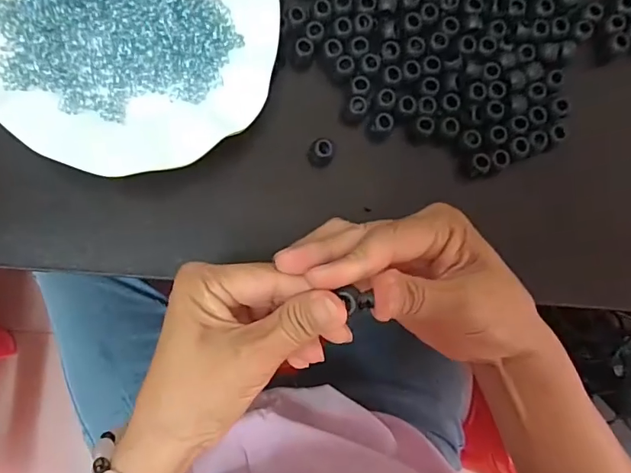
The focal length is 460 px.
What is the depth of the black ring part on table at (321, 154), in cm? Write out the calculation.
Endpoints: (321, 138), (321, 167)
Physical size: about 2.0 cm
Size in pixels = 167 - 138 = 29 px
Depth = focal length * physical size / size in pixels = 460 * 2.0 / 29 = 31.7 cm
